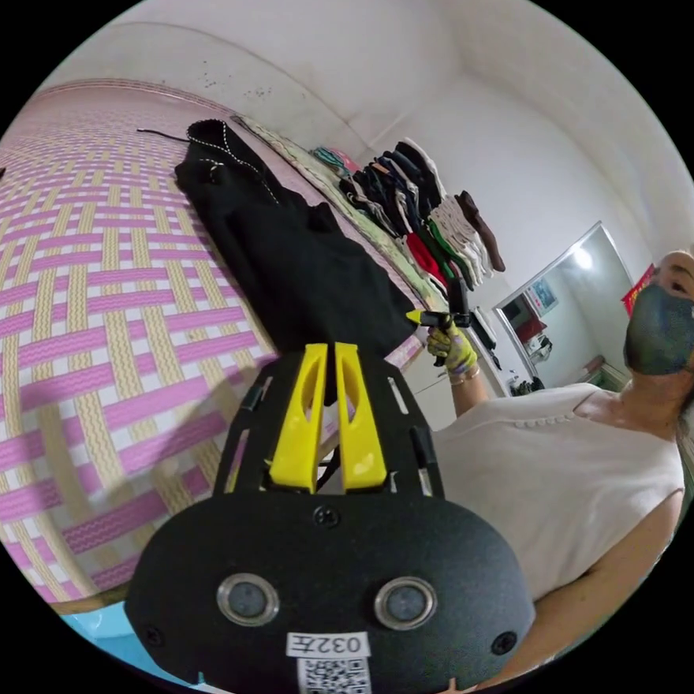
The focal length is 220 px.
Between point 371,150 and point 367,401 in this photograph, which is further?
point 371,150

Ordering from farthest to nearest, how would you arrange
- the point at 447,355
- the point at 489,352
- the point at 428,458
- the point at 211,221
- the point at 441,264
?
the point at 489,352 → the point at 441,264 → the point at 447,355 → the point at 211,221 → the point at 428,458

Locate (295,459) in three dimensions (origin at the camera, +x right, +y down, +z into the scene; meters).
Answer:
(-0.016, 0.036, 0.065)

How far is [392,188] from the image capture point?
771mm

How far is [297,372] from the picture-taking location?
10.0cm

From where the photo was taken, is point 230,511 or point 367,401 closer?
point 230,511

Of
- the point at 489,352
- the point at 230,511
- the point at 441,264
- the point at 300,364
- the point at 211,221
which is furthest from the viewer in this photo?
the point at 489,352

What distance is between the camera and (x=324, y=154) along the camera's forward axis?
4.504 feet

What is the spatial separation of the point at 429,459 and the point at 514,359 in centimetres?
190.9

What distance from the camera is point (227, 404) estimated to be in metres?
0.125

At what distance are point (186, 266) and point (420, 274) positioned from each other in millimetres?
746

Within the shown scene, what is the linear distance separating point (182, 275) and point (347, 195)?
0.889 m

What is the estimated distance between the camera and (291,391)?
0.090m

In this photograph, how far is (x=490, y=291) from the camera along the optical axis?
4.856ft

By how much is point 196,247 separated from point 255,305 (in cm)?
8.6

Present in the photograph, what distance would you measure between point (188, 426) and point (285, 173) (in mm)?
860

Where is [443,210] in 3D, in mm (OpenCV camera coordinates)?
(369, -514, 705)

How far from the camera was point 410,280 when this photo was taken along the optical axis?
703 millimetres

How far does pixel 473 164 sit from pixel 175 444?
86.80 inches

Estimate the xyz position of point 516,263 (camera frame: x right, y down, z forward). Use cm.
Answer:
(128.5, -62.3, 133.4)

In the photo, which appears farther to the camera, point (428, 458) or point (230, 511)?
point (428, 458)

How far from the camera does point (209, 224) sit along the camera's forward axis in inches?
7.18

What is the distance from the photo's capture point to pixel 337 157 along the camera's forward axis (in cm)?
137.0
